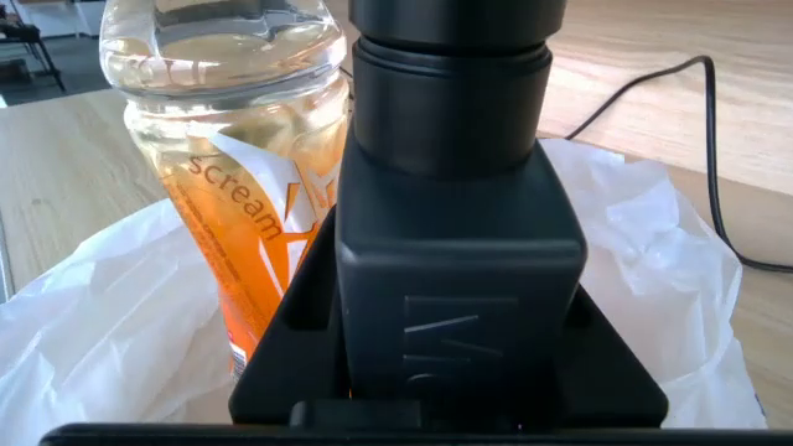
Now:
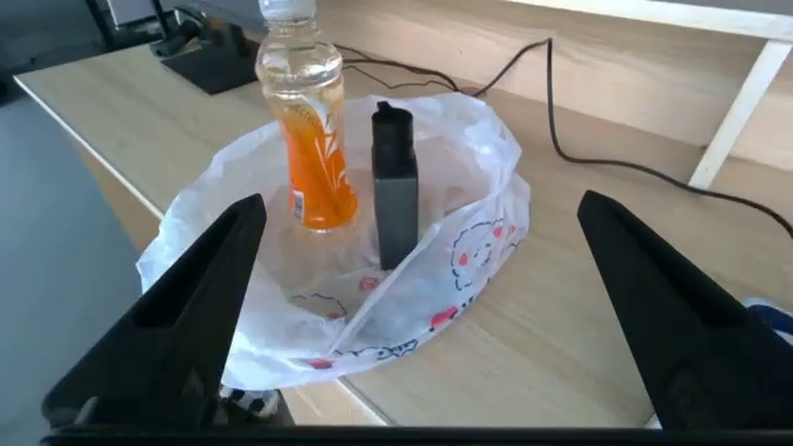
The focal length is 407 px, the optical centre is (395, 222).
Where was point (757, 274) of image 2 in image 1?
out of view
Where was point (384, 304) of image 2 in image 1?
out of view
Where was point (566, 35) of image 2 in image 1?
[715, 56]
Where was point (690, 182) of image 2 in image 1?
out of view
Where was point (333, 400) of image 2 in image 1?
out of view
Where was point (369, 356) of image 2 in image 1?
out of view
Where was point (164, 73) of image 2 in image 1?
hidden
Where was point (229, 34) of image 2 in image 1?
hidden
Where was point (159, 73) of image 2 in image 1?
hidden
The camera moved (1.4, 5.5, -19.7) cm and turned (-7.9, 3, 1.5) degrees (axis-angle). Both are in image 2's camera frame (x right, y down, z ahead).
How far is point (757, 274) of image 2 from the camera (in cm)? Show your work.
Same point in image 1: out of view, so can't triangulate
Depth ≈ 33.5 cm
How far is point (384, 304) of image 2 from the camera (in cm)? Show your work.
Same point in image 1: out of view, so can't triangulate
Depth ≈ 29.0 cm
